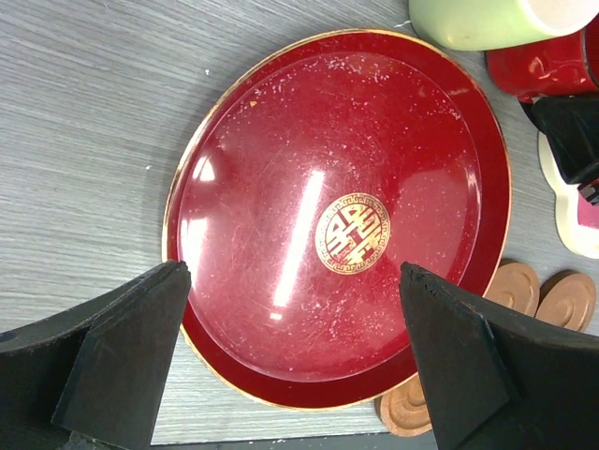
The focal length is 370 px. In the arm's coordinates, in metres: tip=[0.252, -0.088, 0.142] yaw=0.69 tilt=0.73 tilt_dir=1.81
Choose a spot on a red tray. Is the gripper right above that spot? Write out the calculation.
Red tray: pixel (350, 159)
Going straight down, the gripper lands at: (228, 214)
Gap right in the picture ~ 0.097 m
Gap up in the picture ~ 0.037 m
Picture right, in the arm's axes = (cos(yaw), sin(yaw)) = (cos(0.69), sin(0.69)) = (0.771, 0.637)
Picture up, in the arm's axes = (-sin(yaw), cos(yaw)) = (-0.637, 0.771)
Move = gap right * picture right + gap up * picture up = 0.097 * (0.771, 0.637) + 0.037 * (-0.637, 0.771) = (0.051, 0.090) m
Target = tip + move = (0.252, -0.088) + (0.051, 0.090) = (0.303, 0.002) m
Length of the move = sqrt(0.051**2 + 0.090**2) = 0.103 m
Lined up (within 0.02 m)? 0.103 >= 0.02, so no
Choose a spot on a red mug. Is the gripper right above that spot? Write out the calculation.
Red mug: pixel (560, 66)
Going straight down, the gripper lands at: (228, 214)
Gap right in the picture ~ 0.232 m
Gap up in the picture ~ 0.105 m
Picture right, in the arm's axes = (cos(yaw), sin(yaw)) = (cos(0.69), sin(0.69)) = (0.771, 0.637)
Picture up, in the arm's axes = (-sin(yaw), cos(yaw)) = (-0.637, 0.771)
Move = gap right * picture right + gap up * picture up = 0.232 * (0.771, 0.637) + 0.105 * (-0.637, 0.771) = (0.112, 0.229) m
Target = tip + move = (0.252, -0.088) + (0.112, 0.229) = (0.364, 0.141) m
Length of the move = sqrt(0.112**2 + 0.229**2) = 0.255 m
Lined up (within 0.02 m)? 0.255 >= 0.02, so no
